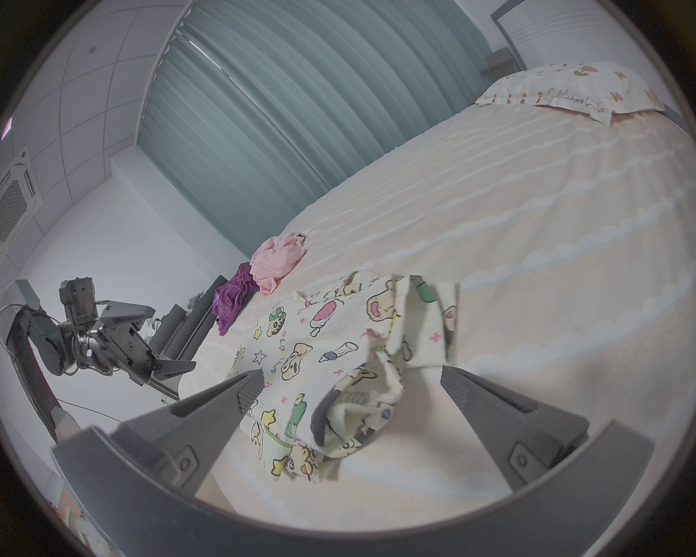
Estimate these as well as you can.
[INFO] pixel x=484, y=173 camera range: 0.239 m
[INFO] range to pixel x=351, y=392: 0.098 m
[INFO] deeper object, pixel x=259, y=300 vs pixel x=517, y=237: Pixel x=259, y=300
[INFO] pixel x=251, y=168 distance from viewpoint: 1.522 m
